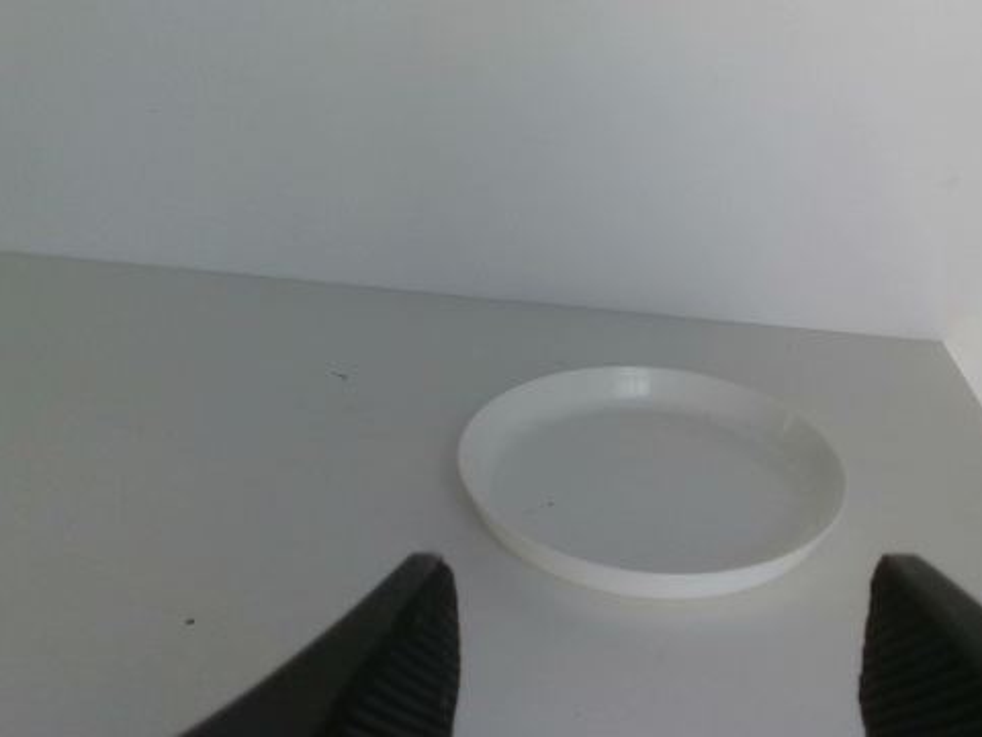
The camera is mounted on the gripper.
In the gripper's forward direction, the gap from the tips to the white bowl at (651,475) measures 32 centimetres.
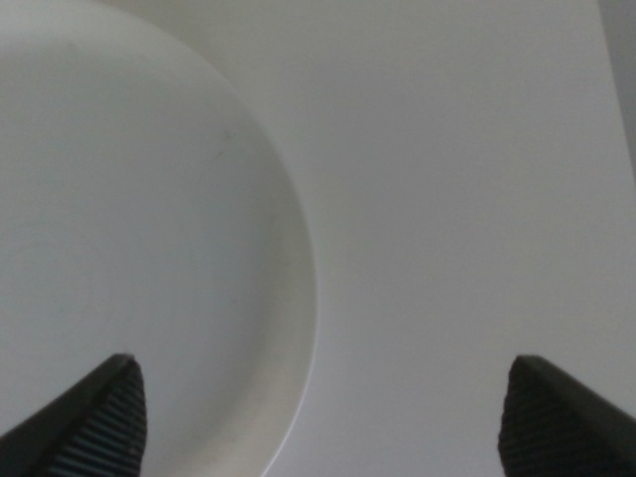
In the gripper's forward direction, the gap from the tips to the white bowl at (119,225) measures 10 centimetres.
